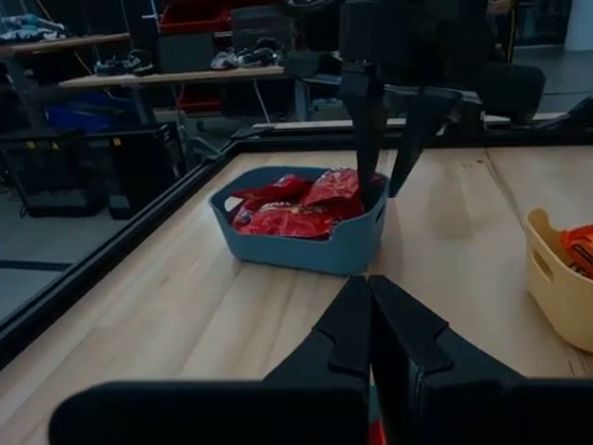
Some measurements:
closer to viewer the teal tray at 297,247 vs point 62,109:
The teal tray at 297,247
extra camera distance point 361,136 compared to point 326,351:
0.8 feet
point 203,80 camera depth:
7.9 feet
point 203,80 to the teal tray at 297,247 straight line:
7.6 feet
